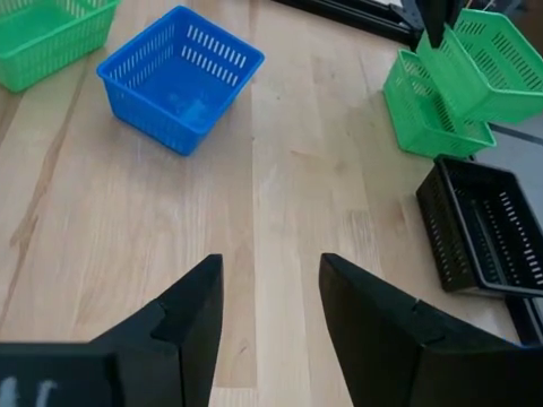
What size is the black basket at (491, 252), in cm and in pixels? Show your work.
True span ≈ 15.6 cm
Opposite edges: (443, 157), (509, 294)
Apparent span = sqrt((509 - 443)^2 + (294 - 157)^2) = 152 px
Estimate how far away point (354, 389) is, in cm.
8.2
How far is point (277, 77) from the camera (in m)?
0.483
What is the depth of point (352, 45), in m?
0.586
